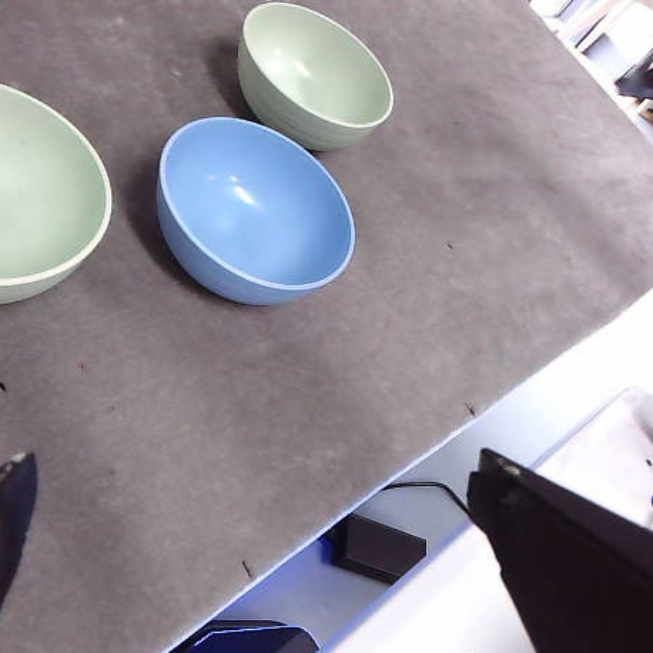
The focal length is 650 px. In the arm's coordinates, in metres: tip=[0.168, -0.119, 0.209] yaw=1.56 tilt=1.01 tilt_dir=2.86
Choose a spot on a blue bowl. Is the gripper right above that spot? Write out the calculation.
Blue bowl: pixel (255, 210)
Going straight down, the gripper lands at: (76, 644)
Offset right in the picture ≈ 0.084 m
Offset up in the picture ≈ 0.299 m
Picture right, in the arm's axes = (cos(yaw), sin(yaw)) = (cos(1.56), sin(1.56)) = (0.011, 1.000)
Picture up, in the arm's axes = (-sin(yaw), cos(yaw)) = (-1.000, 0.011)
Move = offset right × picture right + offset up × picture up = 0.084 × (0.011, 1.000) + 0.299 × (-1.000, 0.011) = (-0.298, 0.087) m
Target = tip + move = (0.168, -0.119) + (-0.298, 0.087) = (-0.130, -0.032) m
Length of the move = √((-0.298)² + 0.087²) = 0.310 m
Lined up (within 0.02 m)? 0.310 ≥ 0.02, so no
